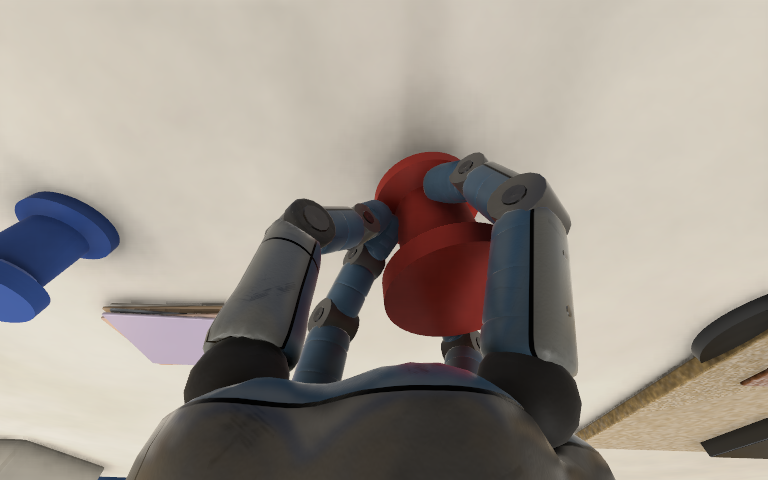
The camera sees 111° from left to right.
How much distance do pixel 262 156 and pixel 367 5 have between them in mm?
89

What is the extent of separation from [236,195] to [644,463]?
0.909 meters

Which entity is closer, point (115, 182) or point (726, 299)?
point (115, 182)

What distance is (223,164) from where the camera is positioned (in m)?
0.156

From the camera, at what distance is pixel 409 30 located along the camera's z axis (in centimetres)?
11.5

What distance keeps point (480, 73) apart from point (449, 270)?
0.324ft

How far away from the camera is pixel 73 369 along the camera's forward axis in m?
0.336

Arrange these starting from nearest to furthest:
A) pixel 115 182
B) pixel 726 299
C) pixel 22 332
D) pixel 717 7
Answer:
pixel 717 7 < pixel 115 182 < pixel 726 299 < pixel 22 332

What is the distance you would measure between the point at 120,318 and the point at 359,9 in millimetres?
300

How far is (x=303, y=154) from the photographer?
151 millimetres

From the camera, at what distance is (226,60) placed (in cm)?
12.3

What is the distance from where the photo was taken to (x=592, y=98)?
0.130 m

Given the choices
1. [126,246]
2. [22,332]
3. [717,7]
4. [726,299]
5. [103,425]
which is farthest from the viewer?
[103,425]

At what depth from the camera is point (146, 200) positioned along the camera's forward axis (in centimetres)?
17.3

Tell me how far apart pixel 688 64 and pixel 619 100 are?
27 millimetres

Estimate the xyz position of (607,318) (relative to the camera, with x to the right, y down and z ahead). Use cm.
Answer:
(20.2, 7.1, 24.3)

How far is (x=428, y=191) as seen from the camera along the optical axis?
0.106 meters

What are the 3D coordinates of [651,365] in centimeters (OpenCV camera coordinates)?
(29.5, 13.9, 29.7)

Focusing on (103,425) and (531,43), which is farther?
(103,425)

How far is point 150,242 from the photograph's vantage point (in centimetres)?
19.6

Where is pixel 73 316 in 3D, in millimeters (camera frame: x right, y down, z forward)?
(-300, 74, 260)

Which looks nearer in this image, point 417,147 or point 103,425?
point 417,147

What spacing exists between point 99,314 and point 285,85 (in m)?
0.297
